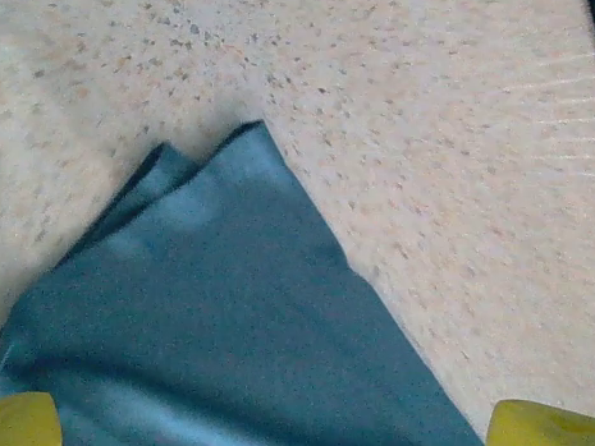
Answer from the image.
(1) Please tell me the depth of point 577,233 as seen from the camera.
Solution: 36.5 centimetres
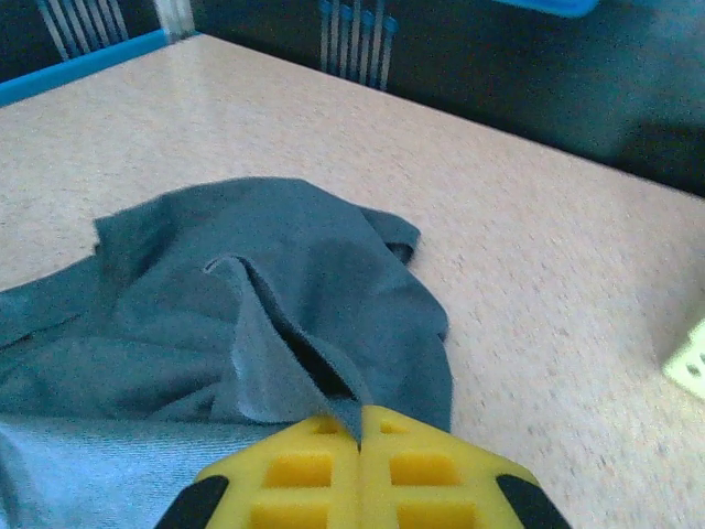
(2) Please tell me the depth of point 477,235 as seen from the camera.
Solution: 43.0 centimetres
